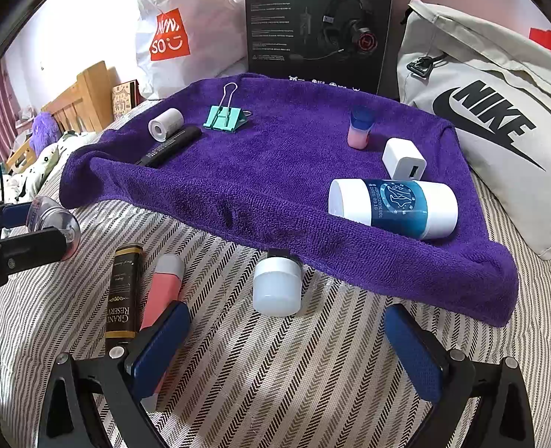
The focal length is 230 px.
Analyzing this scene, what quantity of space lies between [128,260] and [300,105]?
237 mm

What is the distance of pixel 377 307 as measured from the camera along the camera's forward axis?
106mm

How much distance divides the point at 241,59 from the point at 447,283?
40.4cm

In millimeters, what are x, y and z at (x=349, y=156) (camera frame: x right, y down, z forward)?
(62, -59, 183)

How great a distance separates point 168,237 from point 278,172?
93 mm

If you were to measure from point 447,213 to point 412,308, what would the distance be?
0.186 ft

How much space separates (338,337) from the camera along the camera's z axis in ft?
0.321

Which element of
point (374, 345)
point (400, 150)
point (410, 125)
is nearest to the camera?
point (374, 345)

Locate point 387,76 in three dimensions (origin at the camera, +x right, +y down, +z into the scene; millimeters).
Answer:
(155, -214, 248)

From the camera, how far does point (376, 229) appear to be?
0.091m

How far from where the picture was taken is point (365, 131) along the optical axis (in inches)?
6.75

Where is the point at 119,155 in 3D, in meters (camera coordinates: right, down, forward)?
(-0.160, -0.072, 0.186)

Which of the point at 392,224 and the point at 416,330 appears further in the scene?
the point at 392,224

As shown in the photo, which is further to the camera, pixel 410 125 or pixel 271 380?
pixel 410 125

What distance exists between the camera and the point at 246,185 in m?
0.163

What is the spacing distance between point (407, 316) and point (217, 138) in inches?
8.30

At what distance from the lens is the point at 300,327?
10.2cm

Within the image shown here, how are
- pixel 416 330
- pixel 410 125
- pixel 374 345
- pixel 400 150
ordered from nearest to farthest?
1. pixel 416 330
2. pixel 374 345
3. pixel 400 150
4. pixel 410 125

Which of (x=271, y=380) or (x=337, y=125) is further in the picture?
(x=337, y=125)

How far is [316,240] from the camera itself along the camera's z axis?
10.3cm

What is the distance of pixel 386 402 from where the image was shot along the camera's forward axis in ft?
0.240

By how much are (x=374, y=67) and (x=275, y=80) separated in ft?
0.449

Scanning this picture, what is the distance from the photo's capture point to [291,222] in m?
0.103
